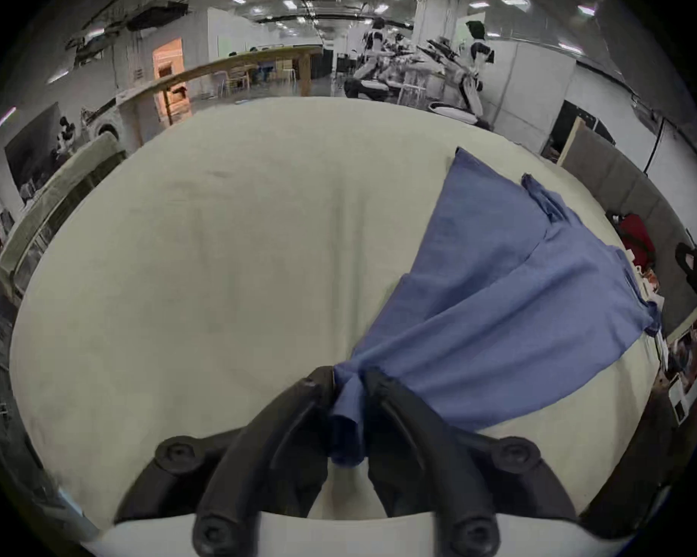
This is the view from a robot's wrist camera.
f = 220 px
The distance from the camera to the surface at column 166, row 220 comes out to 18 cm.
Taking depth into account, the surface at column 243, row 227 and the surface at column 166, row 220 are 11 cm apart.
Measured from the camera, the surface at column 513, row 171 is 37 cm away.
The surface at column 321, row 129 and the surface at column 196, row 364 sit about 42 cm from each other.
